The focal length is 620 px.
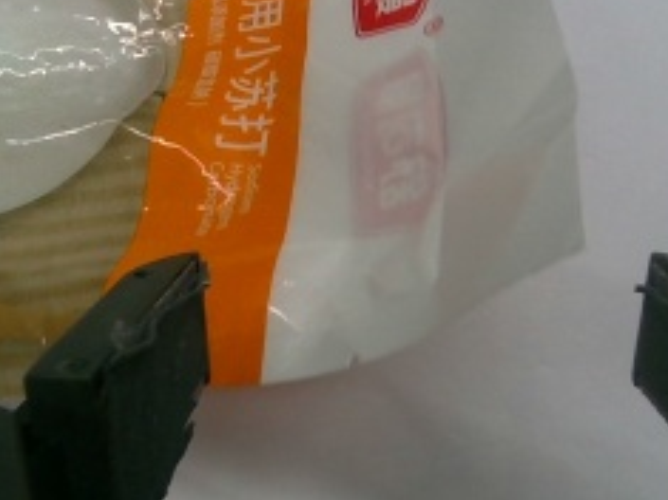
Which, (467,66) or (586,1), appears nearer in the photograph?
(467,66)

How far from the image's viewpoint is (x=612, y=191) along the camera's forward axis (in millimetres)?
180

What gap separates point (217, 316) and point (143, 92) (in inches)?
2.99

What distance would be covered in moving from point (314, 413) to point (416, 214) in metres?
0.07

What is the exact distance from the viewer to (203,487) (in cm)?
14.8

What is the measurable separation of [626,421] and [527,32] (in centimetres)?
9.9

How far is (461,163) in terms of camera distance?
111 mm

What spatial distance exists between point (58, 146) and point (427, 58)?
92 mm

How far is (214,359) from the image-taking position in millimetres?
113

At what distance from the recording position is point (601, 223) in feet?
0.58

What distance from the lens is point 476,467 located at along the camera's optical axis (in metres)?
0.15

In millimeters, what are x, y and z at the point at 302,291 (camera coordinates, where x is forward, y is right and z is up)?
(114, -6, -8)

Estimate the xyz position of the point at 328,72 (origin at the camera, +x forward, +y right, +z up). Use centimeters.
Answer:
(14.9, -0.1, 4.3)

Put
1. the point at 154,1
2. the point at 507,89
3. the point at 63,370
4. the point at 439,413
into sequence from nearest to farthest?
1. the point at 63,370
2. the point at 507,89
3. the point at 439,413
4. the point at 154,1

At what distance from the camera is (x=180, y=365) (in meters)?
0.08

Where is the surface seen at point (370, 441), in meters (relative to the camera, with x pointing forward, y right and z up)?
(0.151, 0.009, -0.047)

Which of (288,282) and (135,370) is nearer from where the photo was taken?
(135,370)

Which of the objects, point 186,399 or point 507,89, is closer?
point 186,399

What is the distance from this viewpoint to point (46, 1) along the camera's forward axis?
179 mm

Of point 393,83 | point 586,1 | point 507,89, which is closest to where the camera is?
point 507,89

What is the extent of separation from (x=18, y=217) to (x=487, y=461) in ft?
0.41

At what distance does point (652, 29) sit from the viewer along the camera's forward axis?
8.21 inches

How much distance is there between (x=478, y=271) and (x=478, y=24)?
6.2 centimetres
